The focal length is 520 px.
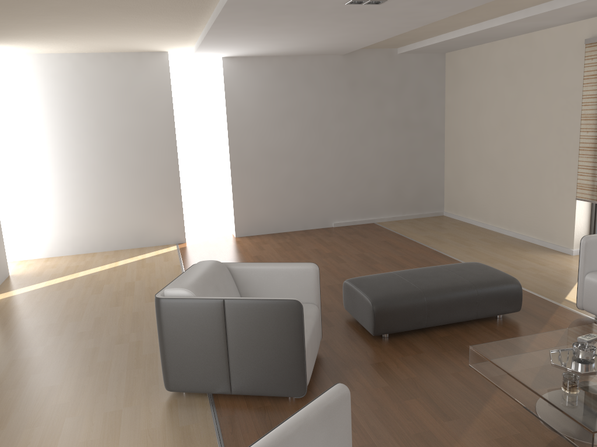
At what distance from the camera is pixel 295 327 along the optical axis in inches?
116

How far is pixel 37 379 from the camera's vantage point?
11.6ft

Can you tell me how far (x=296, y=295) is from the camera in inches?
144

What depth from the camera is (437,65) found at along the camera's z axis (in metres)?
7.86

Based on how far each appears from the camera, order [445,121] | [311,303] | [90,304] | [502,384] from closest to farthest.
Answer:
[502,384]
[311,303]
[90,304]
[445,121]

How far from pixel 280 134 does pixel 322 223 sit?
1481 millimetres

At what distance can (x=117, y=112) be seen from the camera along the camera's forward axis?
676cm

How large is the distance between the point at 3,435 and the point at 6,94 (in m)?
4.86

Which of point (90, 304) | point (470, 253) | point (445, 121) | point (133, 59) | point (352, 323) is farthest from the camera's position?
point (445, 121)

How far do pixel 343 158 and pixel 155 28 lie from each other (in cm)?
347

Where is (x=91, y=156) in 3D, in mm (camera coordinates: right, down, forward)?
(-2706, -882, 6770)

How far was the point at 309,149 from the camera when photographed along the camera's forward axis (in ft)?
24.8

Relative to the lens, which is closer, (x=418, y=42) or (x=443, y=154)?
(x=418, y=42)

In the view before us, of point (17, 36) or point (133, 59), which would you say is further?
point (133, 59)

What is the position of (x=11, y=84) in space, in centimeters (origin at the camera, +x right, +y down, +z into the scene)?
(-354, -172, 637)

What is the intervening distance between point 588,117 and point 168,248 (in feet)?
17.2

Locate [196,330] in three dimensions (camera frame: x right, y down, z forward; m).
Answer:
(-0.60, 0.64, 3.05)

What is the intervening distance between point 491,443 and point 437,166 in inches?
237

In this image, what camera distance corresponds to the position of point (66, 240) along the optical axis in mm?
6877

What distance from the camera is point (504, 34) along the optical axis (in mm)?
6103

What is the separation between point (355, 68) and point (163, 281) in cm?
415

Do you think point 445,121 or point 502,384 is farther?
point 445,121

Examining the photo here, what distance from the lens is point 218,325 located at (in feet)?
9.91
